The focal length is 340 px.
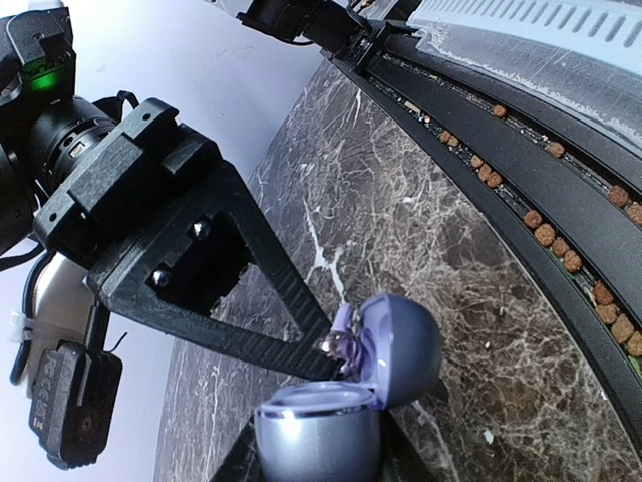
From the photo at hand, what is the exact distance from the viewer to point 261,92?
629 millimetres

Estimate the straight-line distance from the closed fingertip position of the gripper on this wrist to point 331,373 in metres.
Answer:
0.018

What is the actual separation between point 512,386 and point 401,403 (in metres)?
0.060

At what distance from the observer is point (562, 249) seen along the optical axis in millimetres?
103

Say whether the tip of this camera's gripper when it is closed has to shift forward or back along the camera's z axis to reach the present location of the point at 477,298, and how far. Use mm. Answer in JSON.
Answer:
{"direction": "forward", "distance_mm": 32}

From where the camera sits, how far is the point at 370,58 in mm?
332

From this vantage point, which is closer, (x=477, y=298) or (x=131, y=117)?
(x=131, y=117)

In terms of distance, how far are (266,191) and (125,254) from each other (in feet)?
1.317

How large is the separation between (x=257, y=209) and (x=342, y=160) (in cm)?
19.4

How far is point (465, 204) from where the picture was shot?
149 millimetres

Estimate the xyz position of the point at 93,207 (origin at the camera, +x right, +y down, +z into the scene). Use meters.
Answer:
(-0.068, -0.011, 0.091)

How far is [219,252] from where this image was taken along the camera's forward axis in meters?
0.130

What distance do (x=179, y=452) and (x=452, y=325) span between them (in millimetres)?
462

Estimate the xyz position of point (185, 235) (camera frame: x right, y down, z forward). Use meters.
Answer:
(-0.043, -0.002, 0.112)

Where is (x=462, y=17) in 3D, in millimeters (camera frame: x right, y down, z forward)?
(109, -162, 196)

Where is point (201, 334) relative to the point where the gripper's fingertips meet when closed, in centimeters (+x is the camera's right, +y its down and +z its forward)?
(-3.8, -2.4, 1.2)

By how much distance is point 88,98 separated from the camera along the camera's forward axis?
58.7 cm

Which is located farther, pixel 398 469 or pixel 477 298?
pixel 477 298

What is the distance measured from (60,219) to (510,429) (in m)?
0.159

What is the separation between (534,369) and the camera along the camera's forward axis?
3.61 inches

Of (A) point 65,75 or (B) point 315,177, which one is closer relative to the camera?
(A) point 65,75

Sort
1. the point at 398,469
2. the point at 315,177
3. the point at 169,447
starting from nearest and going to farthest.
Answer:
the point at 398,469 → the point at 315,177 → the point at 169,447

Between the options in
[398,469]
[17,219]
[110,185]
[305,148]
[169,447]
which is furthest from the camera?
[169,447]

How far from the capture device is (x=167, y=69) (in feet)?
1.908

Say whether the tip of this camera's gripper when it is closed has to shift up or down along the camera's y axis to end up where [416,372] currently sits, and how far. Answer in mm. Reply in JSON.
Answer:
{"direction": "up", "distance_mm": 28}

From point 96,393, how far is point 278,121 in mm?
635

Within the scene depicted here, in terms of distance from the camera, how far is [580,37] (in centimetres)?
10.5
